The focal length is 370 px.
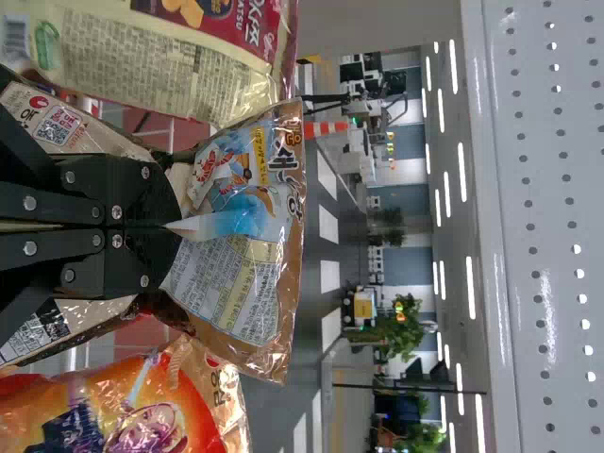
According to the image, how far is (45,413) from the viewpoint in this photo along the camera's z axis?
0.22 m

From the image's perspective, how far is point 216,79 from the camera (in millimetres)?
292

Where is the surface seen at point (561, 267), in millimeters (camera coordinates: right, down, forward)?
(165, 28, 239)

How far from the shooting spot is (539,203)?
0.811 ft

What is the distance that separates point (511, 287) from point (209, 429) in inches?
9.22

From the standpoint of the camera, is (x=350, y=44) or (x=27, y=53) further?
(x=350, y=44)

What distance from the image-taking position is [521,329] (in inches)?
9.48

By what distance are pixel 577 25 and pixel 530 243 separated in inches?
6.06

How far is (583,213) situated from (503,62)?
4.63 inches

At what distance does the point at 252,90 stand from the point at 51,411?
0.875 ft

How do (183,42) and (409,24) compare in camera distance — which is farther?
(409,24)

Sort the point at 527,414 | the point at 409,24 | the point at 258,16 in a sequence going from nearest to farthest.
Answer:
1. the point at 527,414
2. the point at 258,16
3. the point at 409,24

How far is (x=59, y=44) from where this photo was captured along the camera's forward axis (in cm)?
25.1

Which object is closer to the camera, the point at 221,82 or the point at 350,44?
the point at 221,82

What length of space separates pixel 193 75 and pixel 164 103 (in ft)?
0.10

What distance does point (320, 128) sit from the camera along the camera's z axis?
4005 millimetres

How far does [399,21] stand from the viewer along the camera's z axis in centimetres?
188.6

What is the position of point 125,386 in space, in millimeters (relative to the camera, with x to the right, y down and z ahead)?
(-120, 108, 245)

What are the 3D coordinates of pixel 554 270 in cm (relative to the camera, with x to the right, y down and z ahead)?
(16.2, 3.0, 24.0)

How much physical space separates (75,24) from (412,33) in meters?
2.09

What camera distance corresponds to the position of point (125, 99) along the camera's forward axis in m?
0.28

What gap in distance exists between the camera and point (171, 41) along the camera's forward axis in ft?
0.90

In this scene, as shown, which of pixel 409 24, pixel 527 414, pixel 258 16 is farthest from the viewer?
pixel 409 24
